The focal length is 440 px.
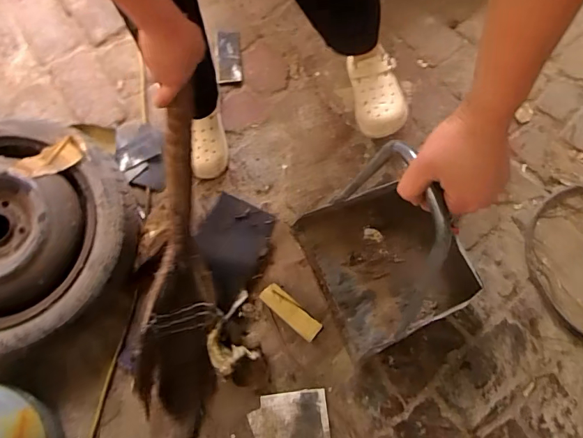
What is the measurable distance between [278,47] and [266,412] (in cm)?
80.5

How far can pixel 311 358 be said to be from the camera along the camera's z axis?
2.822 feet

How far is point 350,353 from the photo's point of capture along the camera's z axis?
85.9 cm

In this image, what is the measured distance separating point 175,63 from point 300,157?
1.600 feet

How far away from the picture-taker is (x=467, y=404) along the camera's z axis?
0.84 meters

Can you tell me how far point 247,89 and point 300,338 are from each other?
0.57 meters

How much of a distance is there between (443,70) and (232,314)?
0.72 metres

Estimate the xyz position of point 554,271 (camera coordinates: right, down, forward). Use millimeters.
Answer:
(528, 106, 887)

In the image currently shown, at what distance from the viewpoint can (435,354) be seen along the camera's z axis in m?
0.86

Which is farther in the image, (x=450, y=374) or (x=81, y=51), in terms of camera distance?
(x=81, y=51)

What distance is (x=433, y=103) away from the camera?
100.2 centimetres

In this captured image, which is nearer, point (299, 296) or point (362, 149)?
point (299, 296)

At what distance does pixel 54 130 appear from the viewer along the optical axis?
89.0cm

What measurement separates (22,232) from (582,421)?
110.5cm

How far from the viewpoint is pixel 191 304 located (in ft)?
2.81

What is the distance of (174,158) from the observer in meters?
0.67

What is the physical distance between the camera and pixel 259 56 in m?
1.04

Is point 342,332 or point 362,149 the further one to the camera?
point 362,149

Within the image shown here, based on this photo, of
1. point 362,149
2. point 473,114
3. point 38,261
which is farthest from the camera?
point 362,149

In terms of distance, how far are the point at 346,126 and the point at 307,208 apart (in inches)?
8.52

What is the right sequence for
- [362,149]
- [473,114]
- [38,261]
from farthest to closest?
1. [362,149]
2. [38,261]
3. [473,114]

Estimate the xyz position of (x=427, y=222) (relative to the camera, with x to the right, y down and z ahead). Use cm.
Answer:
(27.7, 0.8, 90.1)

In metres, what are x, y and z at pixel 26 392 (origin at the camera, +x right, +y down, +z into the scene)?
(-0.492, 0.321, 0.817)
